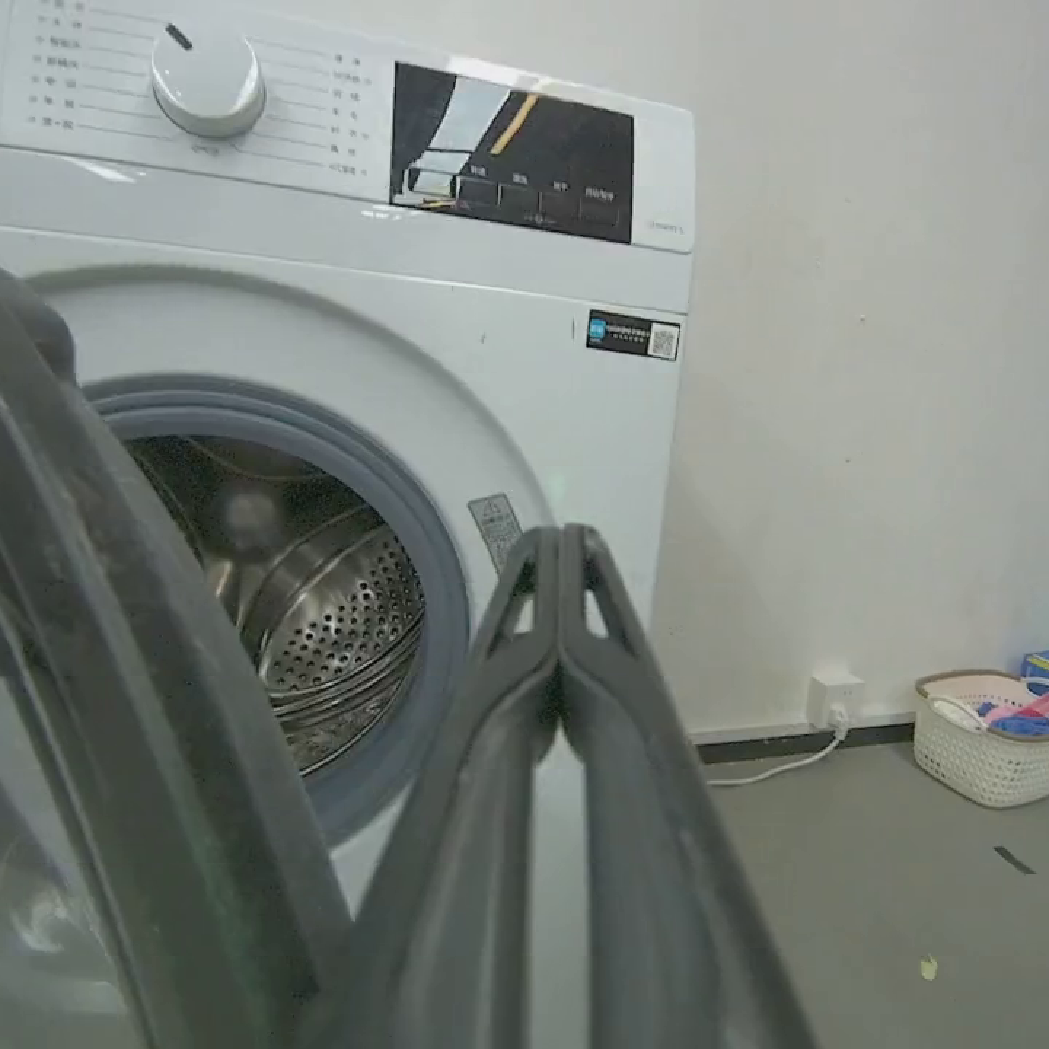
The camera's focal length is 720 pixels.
> If a horizontal line swept down the image from its top edge, which would it touch first, the round white dial or the white wall socket?
The round white dial.
> Pulling the washing machine at 171,308 toward the side edge of the photo it's closest to: right or left?
Left.
> When handing tools across in bottom-to-top image order, which of the white wall socket or the round white dial passes over first?
The white wall socket.
> If a hand at the photo's centre retreats from the white wall socket, does it go left or right?
Left.
> Trimming the picture from its left side, which would disappear sooner: the round white dial or the black display?
The round white dial.
> Which direction, right or left, is a sideways-moving arm going if it passes over the black display before the white wall socket?
Right.
